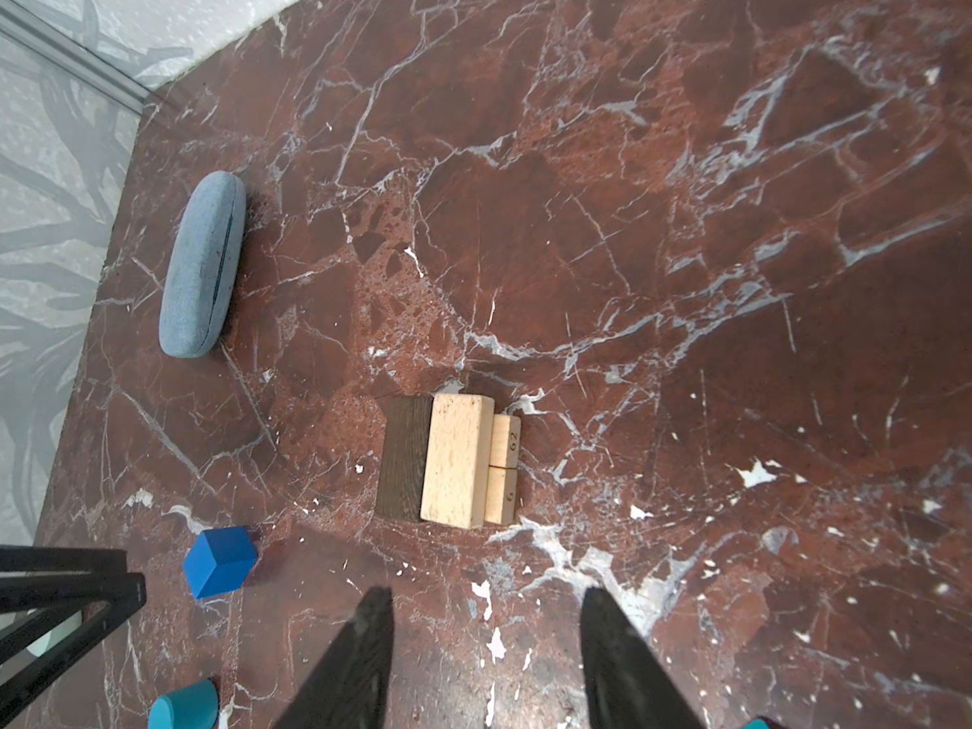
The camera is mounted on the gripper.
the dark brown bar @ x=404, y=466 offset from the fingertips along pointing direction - 0.122 meters.
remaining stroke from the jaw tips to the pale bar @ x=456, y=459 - 0.111 meters.
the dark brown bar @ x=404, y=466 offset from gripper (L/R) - 0.038 meters left.
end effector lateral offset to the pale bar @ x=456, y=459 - 0.010 meters left.
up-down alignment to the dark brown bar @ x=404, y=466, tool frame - 0.065 meters down.
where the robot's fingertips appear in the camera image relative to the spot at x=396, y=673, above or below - Above.
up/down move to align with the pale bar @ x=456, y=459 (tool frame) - 0.053 meters down.
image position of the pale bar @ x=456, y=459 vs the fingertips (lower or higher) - Higher.
